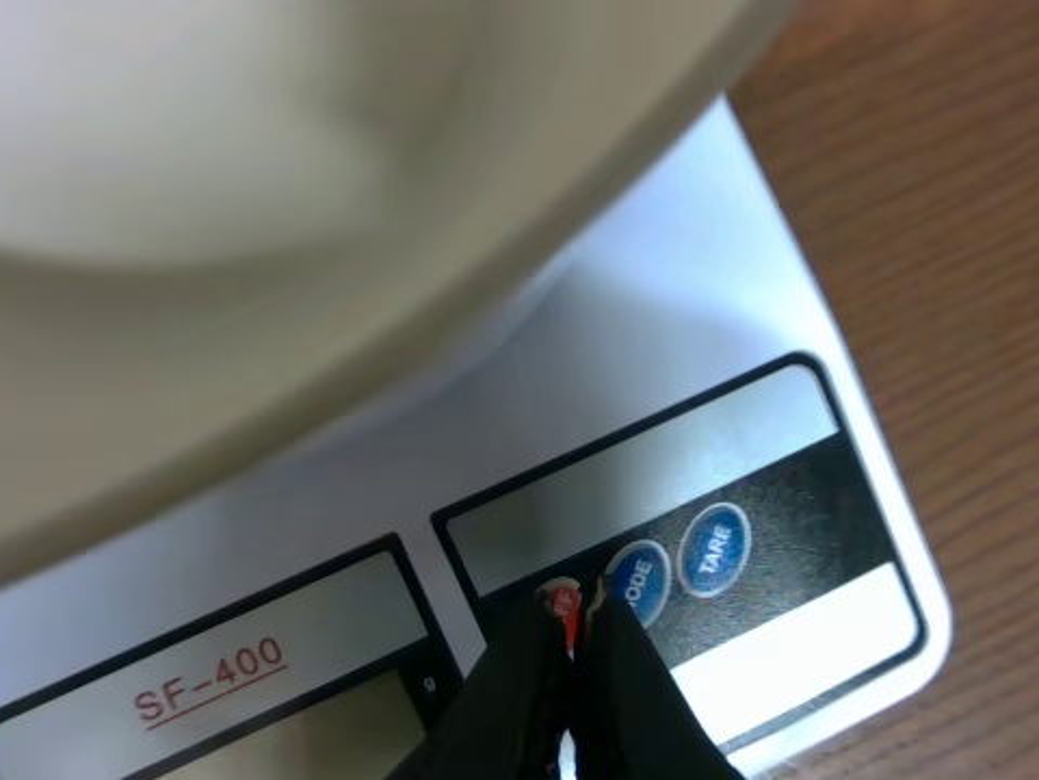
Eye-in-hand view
To bring the white scale located at x=252, y=642 to the horizontal middle of the image, push it to the right.
from the camera's view, the blue TARE button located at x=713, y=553 is, relative to the white scale located at x=252, y=642, on the right.
